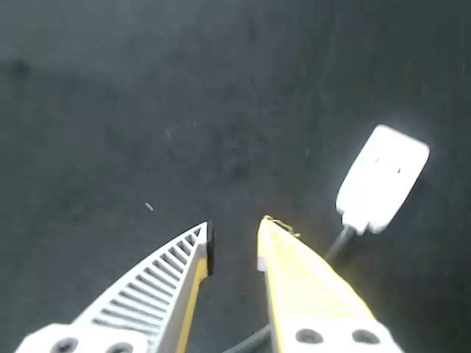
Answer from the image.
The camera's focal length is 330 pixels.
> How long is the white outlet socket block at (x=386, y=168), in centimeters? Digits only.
6.0
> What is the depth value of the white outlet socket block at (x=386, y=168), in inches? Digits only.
7.2
